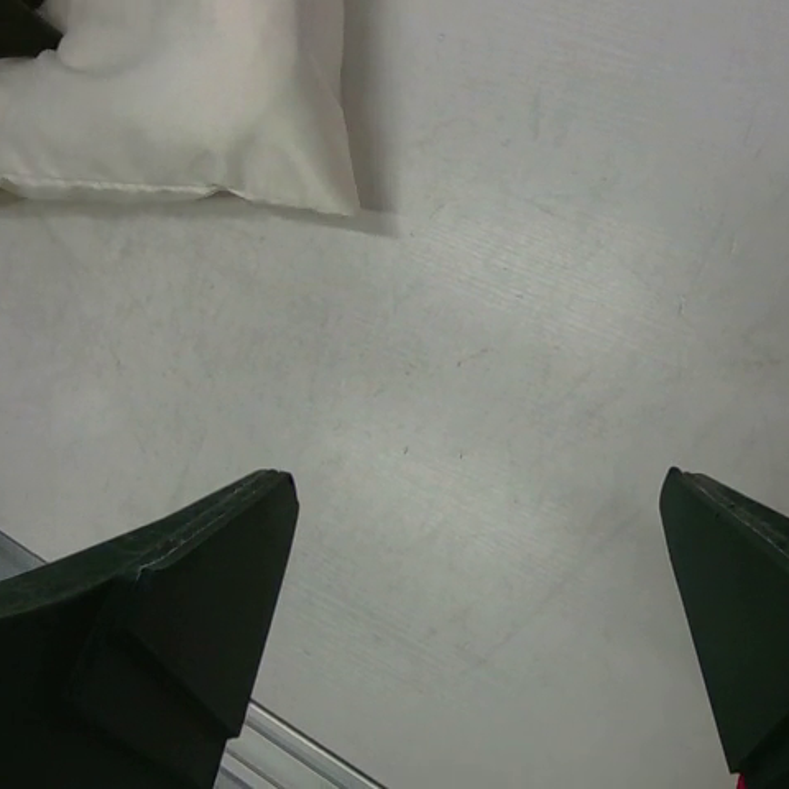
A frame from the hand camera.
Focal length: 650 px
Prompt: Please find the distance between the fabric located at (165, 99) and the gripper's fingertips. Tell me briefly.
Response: The straight-line distance between the gripper tips and the fabric located at (165, 99) is 15.5 inches.

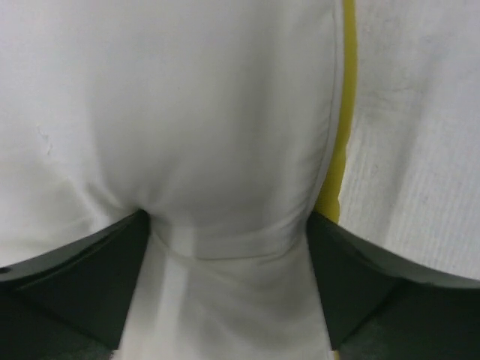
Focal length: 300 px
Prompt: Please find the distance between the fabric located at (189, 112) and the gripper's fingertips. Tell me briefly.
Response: The straight-line distance between the gripper tips and the fabric located at (189, 112) is 2.2 inches.

